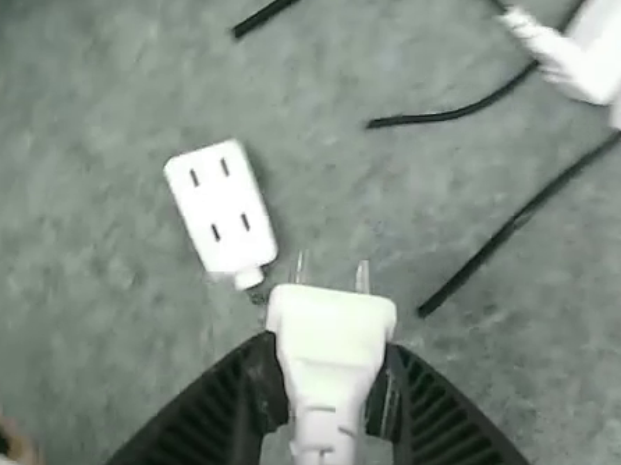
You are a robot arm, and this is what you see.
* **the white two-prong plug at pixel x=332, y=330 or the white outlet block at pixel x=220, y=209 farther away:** the white outlet block
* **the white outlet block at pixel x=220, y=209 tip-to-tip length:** 2 in
